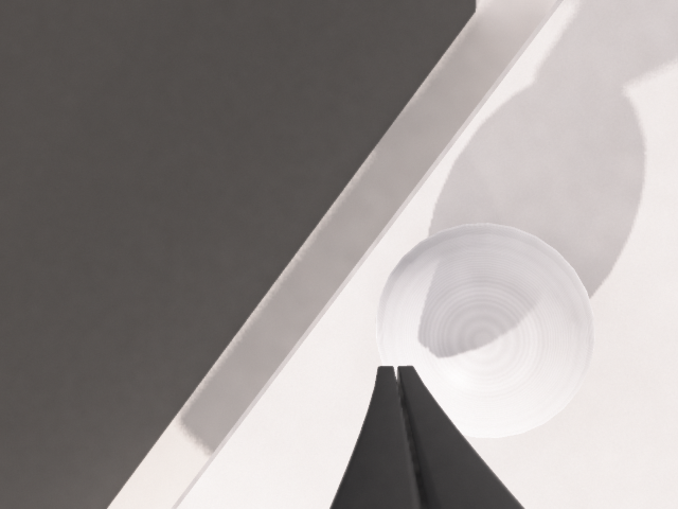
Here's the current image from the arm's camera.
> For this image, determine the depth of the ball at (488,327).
approximately 12.2 cm
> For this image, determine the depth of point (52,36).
approximately 29.6 cm
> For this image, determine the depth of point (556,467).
approximately 17.1 cm
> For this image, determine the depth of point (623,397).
approximately 16.7 cm
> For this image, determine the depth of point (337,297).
approximately 18.9 cm
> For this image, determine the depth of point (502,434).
approximately 13.6 cm
